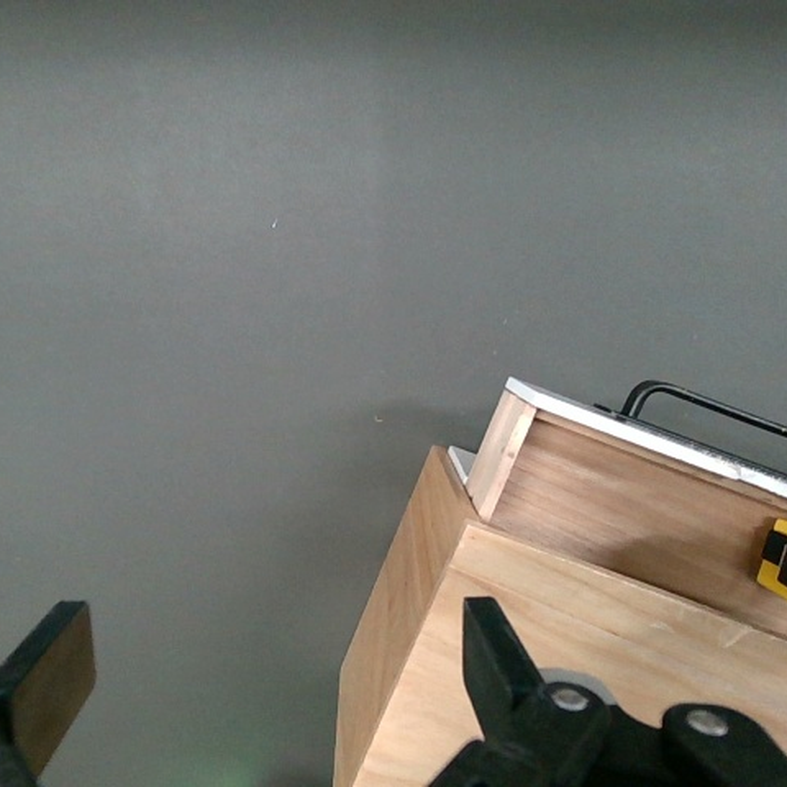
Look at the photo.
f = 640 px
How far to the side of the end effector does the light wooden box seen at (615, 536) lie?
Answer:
Right 9 inches
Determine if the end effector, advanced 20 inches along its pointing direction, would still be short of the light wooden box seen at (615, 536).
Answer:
Nope
